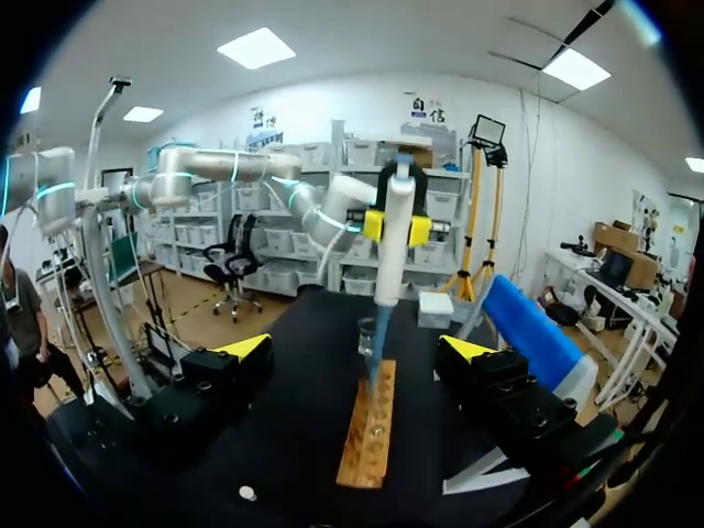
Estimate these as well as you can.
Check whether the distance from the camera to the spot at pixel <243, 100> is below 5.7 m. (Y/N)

Y

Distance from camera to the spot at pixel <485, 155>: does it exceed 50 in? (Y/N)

Y

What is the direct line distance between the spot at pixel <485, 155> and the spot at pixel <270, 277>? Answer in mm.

2486

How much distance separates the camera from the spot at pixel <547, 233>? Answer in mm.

2047

